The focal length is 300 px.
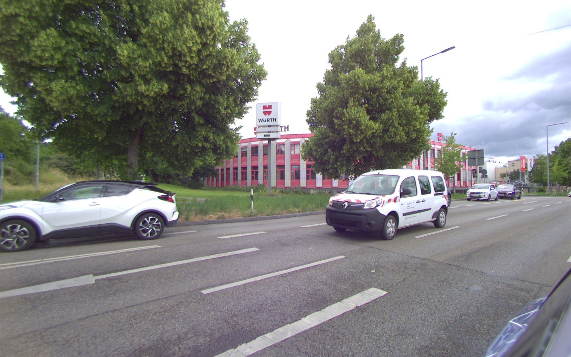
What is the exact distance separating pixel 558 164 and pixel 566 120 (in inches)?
322

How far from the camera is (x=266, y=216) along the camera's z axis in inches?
488

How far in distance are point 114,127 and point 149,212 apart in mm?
5577

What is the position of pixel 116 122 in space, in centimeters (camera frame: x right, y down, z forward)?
(-656, -201, 1174)

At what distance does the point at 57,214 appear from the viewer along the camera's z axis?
667 centimetres

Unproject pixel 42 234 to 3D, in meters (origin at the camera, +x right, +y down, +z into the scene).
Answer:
(-5.25, 1.27, 6.49)

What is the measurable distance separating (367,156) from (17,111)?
18.4 m

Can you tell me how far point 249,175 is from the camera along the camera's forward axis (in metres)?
43.3

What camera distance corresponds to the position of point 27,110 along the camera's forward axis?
10.4 metres

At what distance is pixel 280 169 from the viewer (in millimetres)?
40843

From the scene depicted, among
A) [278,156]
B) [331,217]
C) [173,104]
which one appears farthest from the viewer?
[278,156]

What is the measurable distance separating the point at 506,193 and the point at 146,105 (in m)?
32.4

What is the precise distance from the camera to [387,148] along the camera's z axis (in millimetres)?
18826

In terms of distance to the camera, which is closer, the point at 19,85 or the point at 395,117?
the point at 19,85

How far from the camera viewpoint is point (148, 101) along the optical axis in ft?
29.6

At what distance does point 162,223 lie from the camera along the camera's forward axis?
7912 mm

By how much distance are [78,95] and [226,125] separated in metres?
6.07

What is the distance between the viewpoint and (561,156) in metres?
56.2

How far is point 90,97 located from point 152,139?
92.4 inches

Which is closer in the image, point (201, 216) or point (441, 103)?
point (201, 216)

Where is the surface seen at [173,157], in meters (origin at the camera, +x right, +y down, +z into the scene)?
(-4.63, -0.71, 12.64)

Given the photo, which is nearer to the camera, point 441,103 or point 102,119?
point 102,119

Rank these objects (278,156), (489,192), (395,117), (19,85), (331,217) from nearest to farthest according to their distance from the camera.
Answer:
(331,217)
(19,85)
(395,117)
(489,192)
(278,156)
